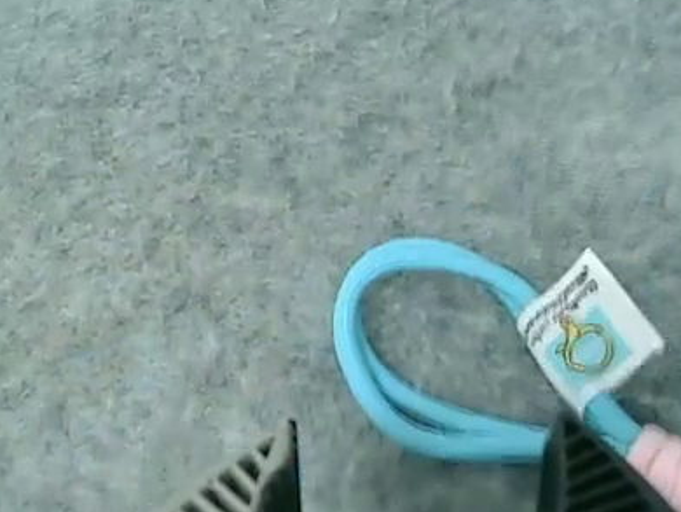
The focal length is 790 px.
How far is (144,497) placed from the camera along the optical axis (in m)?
0.183

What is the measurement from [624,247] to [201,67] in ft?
0.446

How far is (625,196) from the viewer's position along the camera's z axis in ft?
0.631

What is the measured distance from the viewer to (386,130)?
21.7 cm

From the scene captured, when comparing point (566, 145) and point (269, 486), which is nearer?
point (269, 486)

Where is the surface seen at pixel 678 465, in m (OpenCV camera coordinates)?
(0.065, 0.040, 0.145)

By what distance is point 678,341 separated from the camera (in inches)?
6.79

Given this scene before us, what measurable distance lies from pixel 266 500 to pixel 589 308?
88 millimetres

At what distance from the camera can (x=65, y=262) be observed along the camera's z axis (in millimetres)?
220

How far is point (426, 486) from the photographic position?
16.9 centimetres

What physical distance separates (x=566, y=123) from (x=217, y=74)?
0.104 metres

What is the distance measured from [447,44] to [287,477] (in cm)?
14.9

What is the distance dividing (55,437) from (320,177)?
9.5 cm

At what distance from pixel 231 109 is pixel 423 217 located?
0.229 ft

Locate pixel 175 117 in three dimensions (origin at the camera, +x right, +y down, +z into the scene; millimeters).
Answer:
(-48, -40, 238)

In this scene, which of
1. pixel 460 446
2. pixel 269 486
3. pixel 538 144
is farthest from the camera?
pixel 538 144

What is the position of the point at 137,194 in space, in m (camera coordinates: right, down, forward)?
(-0.057, -0.017, 0.227)

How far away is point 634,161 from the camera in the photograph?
19.6 cm

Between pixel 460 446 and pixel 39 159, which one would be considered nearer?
pixel 460 446

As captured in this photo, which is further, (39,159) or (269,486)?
(39,159)

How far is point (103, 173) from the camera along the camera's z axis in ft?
0.765

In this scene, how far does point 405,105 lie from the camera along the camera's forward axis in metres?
0.220

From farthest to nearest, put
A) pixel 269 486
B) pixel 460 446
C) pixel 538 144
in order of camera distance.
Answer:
pixel 538 144
pixel 460 446
pixel 269 486
